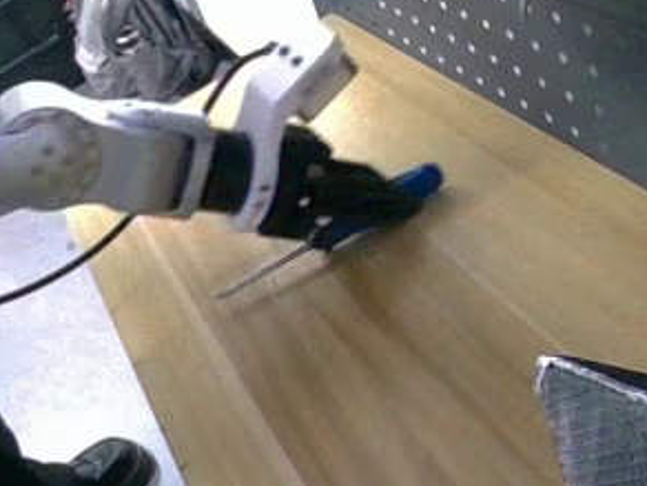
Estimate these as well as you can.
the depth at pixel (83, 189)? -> 45.2cm
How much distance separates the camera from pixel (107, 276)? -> 59.5cm
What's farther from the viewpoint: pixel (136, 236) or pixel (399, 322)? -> pixel (136, 236)
